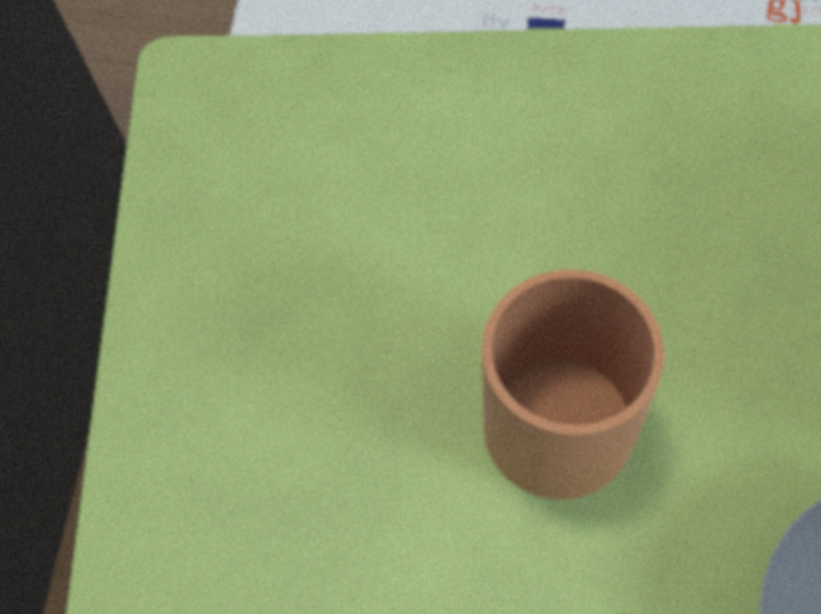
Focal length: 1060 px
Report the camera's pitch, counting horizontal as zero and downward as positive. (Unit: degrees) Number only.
62
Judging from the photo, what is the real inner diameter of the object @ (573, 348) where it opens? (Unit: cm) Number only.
6.2
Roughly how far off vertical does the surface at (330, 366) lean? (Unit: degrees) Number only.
90
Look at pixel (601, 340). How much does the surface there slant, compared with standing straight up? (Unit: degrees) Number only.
0
